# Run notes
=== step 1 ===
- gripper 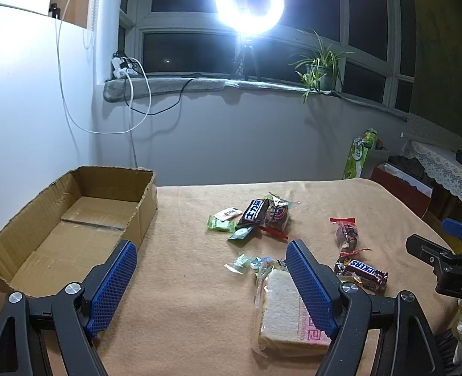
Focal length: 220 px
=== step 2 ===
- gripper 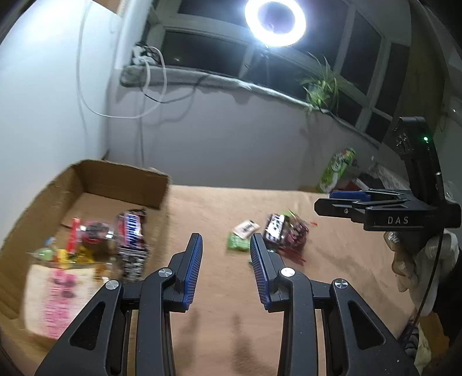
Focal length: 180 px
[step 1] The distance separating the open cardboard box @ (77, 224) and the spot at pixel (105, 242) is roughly 7.0 cm.
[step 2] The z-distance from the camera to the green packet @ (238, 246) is 23.6 cm.
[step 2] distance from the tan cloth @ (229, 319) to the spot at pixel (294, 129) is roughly 77.3 cm
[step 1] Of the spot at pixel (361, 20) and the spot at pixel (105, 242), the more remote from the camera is the spot at pixel (361, 20).
